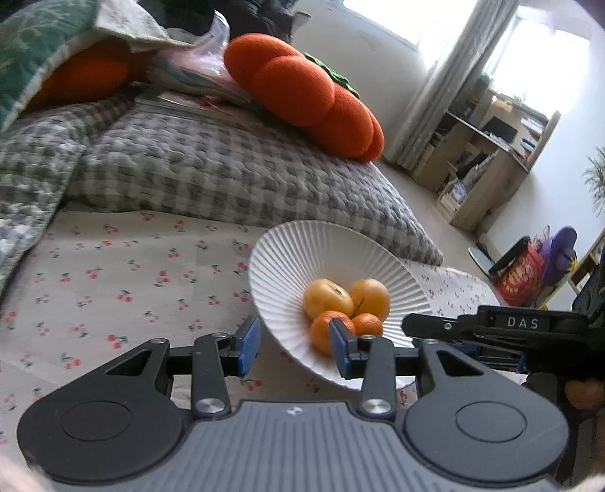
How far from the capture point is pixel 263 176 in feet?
1.129

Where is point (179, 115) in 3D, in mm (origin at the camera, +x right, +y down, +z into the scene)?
(-174, -220, 366)

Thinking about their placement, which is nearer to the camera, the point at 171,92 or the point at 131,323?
the point at 131,323

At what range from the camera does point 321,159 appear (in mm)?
433

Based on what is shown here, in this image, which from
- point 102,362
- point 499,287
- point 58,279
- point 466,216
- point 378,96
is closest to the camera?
point 102,362

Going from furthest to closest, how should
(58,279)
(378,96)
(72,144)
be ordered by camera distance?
(378,96) > (72,144) > (58,279)

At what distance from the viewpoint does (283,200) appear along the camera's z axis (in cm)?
35.2

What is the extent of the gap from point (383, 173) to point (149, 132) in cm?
197.5

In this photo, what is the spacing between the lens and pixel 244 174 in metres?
0.332

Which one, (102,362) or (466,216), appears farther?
(466,216)

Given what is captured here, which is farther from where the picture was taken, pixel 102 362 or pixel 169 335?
pixel 169 335

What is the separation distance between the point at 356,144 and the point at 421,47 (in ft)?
7.409

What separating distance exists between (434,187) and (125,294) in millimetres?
2563

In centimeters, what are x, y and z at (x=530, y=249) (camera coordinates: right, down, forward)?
(135.5, -5.6, 119.1)

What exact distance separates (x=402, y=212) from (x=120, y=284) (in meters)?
0.415

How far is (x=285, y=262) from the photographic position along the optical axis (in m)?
0.290

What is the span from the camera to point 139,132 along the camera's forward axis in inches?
11.68

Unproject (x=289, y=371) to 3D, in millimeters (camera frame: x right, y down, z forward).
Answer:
(-4, 99, 236)

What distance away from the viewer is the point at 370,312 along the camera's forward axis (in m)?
0.263

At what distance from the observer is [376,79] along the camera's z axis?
190.4cm

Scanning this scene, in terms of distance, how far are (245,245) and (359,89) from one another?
2.240 meters

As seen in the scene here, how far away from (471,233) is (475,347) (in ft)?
7.136

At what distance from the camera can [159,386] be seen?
2.71 inches
